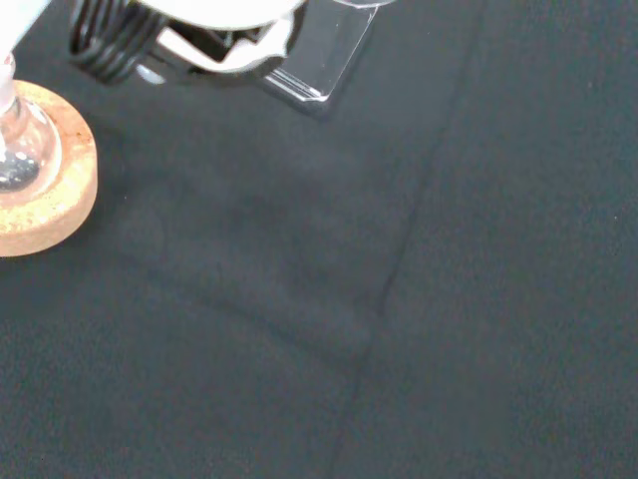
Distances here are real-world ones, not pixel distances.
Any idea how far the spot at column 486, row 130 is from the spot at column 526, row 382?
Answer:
6.6 inches
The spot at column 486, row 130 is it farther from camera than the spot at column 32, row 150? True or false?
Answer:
true
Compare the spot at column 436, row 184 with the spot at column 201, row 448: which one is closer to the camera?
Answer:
the spot at column 201, row 448
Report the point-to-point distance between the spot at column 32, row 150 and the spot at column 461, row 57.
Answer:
11.5 inches
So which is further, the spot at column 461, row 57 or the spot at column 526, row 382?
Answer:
the spot at column 461, row 57
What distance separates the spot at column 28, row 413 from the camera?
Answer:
10.3 inches
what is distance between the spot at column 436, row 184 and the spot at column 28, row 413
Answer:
10.0 inches
